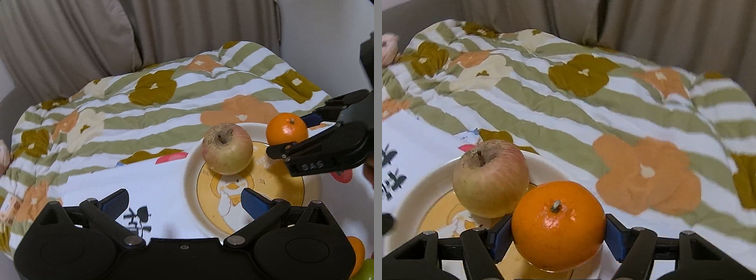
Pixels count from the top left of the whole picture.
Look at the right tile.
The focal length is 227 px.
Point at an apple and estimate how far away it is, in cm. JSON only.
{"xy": [491, 178], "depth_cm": 17.6}
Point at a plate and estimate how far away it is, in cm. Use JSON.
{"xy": [410, 202], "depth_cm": 19.7}
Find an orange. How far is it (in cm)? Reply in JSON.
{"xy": [557, 225], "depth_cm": 11.0}
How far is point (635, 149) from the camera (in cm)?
53.9
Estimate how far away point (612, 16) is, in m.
0.877
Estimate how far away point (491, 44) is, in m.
1.116
